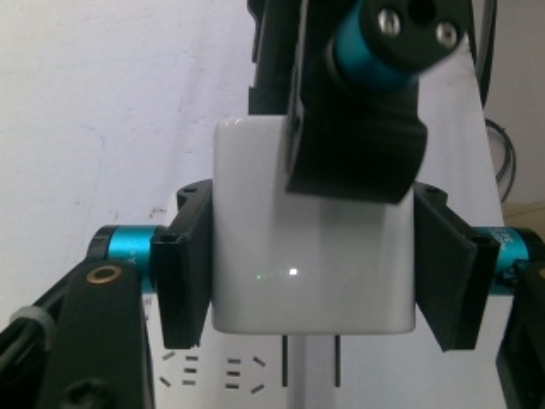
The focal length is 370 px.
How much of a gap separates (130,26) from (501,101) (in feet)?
3.280

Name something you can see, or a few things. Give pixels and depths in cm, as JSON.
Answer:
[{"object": "charger", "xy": [310, 256], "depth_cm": 7.8}]

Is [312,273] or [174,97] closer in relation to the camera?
[312,273]

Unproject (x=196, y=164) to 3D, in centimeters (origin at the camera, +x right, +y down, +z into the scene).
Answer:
(-6.0, -3.2, 29.2)

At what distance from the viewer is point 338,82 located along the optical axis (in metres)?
0.069

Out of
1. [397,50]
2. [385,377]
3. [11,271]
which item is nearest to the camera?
[397,50]

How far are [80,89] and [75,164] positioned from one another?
0.268 ft

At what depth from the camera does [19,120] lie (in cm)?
34.7

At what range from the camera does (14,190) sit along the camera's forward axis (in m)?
0.317

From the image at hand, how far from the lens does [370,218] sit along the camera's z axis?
0.078 meters

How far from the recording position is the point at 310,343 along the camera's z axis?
0.750 feet

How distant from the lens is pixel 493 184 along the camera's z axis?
244 millimetres

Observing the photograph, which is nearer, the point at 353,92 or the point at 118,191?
the point at 353,92

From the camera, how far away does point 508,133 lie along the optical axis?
3.161ft

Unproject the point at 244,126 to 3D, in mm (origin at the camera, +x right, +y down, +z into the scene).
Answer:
(-6, -17, 80)

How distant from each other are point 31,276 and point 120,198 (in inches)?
3.47

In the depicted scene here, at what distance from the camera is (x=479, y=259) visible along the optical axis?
63mm

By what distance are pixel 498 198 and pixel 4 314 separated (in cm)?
36.0
